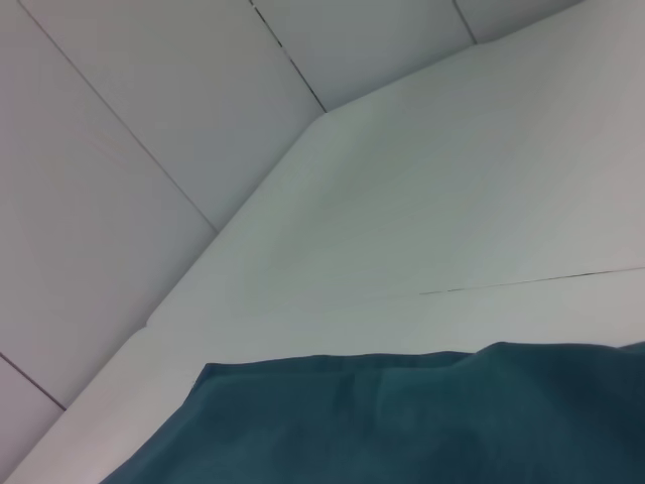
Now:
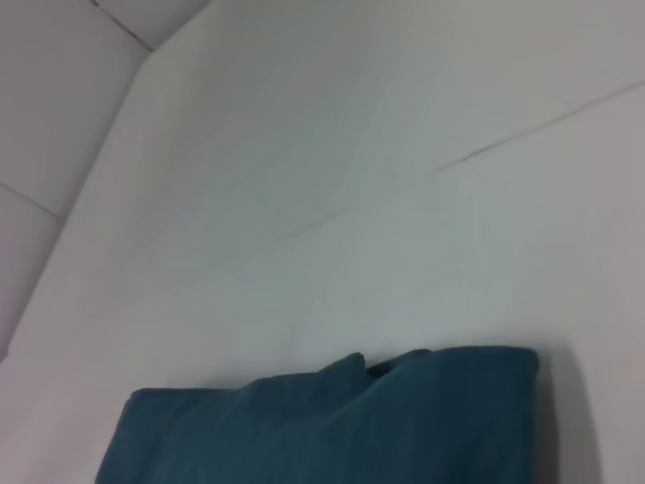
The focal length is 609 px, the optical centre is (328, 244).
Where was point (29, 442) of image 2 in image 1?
[150, 400]
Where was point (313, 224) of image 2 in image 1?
[429, 293]
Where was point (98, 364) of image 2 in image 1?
[222, 354]
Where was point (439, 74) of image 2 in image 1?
[566, 203]
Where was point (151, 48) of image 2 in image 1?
[326, 110]
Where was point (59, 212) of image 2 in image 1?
[215, 224]
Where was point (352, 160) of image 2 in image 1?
[474, 251]
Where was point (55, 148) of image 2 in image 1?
[228, 172]
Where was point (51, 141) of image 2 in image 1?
[227, 165]
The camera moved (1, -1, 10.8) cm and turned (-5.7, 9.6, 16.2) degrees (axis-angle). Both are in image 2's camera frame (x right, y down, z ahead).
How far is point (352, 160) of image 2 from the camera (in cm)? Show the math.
Same point in image 1: (474, 251)
Lens distortion: small
With the camera's turn undone = (474, 251) rotated by (5.7, -9.6, -16.2) degrees = (359, 165)
Disparity in x = 359 − 352 = 7 px, too small to triangulate
Depth ≈ 45.9 cm
